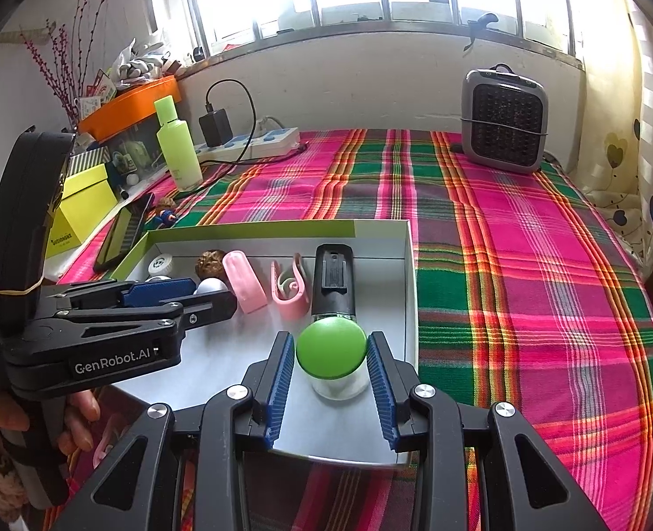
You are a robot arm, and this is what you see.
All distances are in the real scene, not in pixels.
From point (231, 381) to point (409, 93) it is 556 mm.
From point (186, 88) to the green-lidded jar located at (332, 351) it is 729 mm.
From point (518, 82) to point (402, 141) it is 212 mm.
From point (245, 380) to point (394, 398) it is 50 mm.
